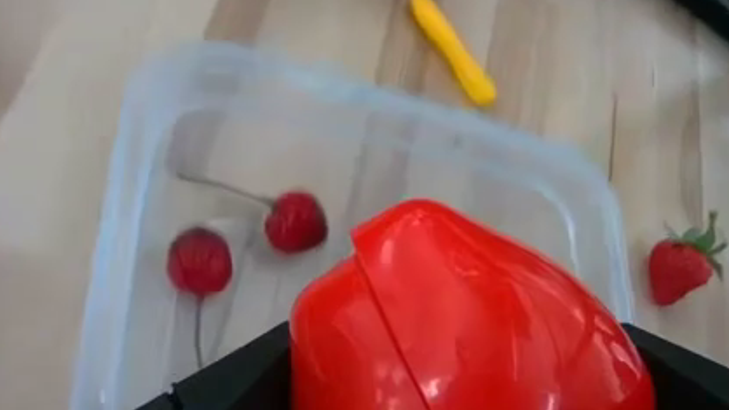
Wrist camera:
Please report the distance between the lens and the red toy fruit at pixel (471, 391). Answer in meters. 0.074 meters
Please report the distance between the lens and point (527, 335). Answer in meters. 0.077 meters
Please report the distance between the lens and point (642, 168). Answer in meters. 0.335 meters
